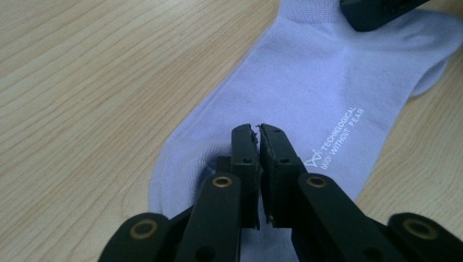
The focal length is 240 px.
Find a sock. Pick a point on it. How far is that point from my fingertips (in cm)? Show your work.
Where the fingertips would meet: at (251, 146), depth ≈ 11.4 cm
Sock: at (325, 79), depth ≈ 12.2 cm
Forward = object depth - fingertip depth = 12.2 - 11.4 = 0.8 cm
Right of the fingertips ≈ 3.9 cm
Down from the fingertips ≈ -3.4 cm
Straight-line distance = sqrt(forward^2 + right^2 + down^2) = sqrt(0.8^2 + 3.9^2 + (-3.4)^2) = 5.2 cm
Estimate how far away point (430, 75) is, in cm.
12.6
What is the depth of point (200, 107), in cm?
12.9
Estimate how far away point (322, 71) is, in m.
0.124
